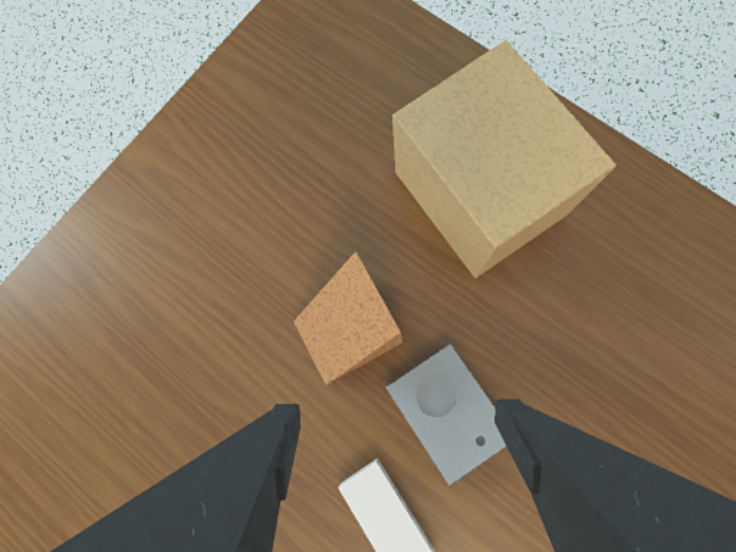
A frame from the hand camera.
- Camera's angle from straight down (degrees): 12
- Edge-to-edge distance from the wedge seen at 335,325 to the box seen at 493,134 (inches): 2.2
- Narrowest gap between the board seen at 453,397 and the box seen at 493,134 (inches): 1.7
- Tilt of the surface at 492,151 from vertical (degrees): 90
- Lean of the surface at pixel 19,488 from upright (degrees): 90
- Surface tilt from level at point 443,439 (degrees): 0
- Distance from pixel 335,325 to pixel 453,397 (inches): 3.2
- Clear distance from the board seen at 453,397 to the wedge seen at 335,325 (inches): 0.7
